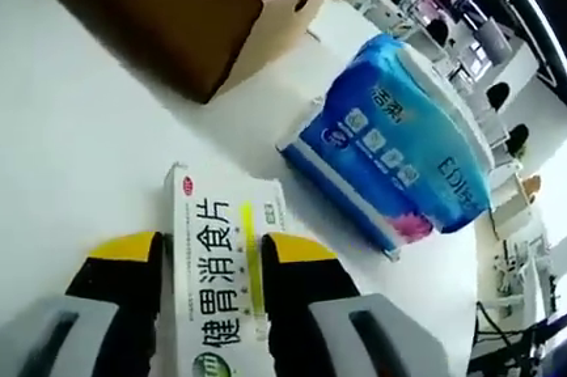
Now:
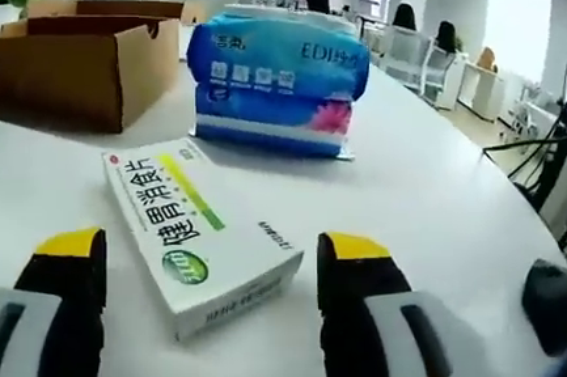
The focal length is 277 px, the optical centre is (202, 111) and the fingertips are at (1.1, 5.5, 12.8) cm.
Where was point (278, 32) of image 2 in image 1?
[439, 128]
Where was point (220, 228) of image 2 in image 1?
[262, 340]
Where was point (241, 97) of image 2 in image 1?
[355, 157]
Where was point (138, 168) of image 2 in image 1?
[211, 216]
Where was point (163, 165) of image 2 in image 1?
[239, 224]
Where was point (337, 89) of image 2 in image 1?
[437, 215]
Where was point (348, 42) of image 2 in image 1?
[481, 188]
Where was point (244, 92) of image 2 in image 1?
[361, 155]
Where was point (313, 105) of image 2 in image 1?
[407, 208]
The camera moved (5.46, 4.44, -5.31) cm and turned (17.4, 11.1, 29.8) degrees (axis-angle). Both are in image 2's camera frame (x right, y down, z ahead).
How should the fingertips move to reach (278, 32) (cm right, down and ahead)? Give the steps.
Same point in image 1: (439, 128)
Lens distortion: too large to triangulate
Depth by eye ≈ 19.9 cm
Right of the camera ≈ 5.8 cm
Down from the camera ≈ -6.0 cm
From the fingertips = (right, down, depth) − fingertips = (5.8, -6.0, 19.9) − (1.1, 5.5, 12.8) = (4.7, -11.5, 7.1) cm
Between the fingers? no
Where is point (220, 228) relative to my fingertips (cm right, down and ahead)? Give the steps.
Same point in image 1: (262, 340)
Lens distortion: too large to triangulate
Depth by eye ≈ 11.7 cm
Right of the camera ≈ 0.8 cm
Down from the camera ≈ 5.3 cm
From the fingertips = (right, down, depth) − fingertips = (0.8, 5.3, 11.7) − (1.1, 5.5, 12.8) = (-0.3, -0.2, -1.1) cm
Between the fingers? yes
